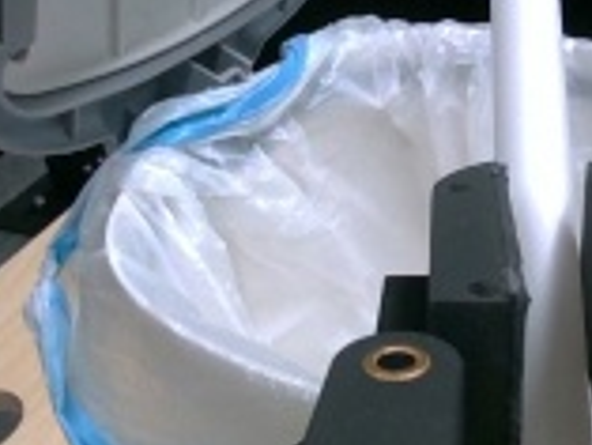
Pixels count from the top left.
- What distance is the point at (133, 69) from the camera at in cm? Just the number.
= 23.0
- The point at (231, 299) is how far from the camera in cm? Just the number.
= 23.2
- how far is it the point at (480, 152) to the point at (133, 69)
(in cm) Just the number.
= 12.7
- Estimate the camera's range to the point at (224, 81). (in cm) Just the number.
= 25.2
